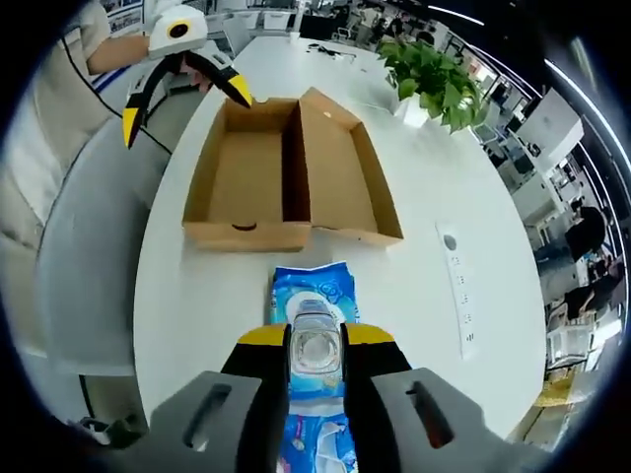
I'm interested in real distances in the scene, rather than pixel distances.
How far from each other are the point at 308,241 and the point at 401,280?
0.171 m

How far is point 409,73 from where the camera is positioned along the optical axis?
408 mm

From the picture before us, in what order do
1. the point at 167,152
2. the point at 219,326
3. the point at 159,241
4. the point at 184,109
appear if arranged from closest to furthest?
the point at 219,326 < the point at 159,241 < the point at 167,152 < the point at 184,109

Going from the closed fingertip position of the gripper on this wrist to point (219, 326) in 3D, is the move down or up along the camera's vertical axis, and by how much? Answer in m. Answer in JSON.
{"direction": "down", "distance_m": 0.073}

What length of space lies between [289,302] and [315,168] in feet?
0.599

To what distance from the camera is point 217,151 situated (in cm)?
33.7

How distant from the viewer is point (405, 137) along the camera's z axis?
53.2cm

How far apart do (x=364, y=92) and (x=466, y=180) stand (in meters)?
0.485

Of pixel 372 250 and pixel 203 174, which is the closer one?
pixel 203 174

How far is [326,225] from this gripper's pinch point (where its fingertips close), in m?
0.139

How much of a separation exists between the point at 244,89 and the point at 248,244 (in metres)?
0.203

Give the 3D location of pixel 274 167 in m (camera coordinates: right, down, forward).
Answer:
(-0.078, -0.125, 0.375)

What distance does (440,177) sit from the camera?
481 mm

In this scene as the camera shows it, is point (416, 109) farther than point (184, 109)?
No

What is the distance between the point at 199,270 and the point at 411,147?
590mm

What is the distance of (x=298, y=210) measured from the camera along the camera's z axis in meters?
0.288

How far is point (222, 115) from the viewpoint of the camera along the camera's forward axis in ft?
1.083

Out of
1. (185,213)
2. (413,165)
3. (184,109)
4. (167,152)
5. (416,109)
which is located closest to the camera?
(185,213)

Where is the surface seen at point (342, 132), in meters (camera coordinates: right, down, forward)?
(0.059, -0.221, 0.417)

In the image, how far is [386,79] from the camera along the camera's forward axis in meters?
0.496

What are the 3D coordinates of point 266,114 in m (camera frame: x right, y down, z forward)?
(-0.102, -0.246, 0.375)

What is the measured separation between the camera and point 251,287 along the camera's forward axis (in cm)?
27.5

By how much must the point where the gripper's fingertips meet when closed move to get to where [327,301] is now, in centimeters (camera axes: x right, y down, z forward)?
(0.4, 3.1, 12.5)

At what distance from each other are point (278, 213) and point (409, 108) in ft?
1.786

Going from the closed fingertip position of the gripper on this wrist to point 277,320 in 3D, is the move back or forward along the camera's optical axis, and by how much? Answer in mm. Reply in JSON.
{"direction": "forward", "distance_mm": 104}

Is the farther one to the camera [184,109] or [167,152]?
[184,109]

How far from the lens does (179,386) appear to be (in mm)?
183
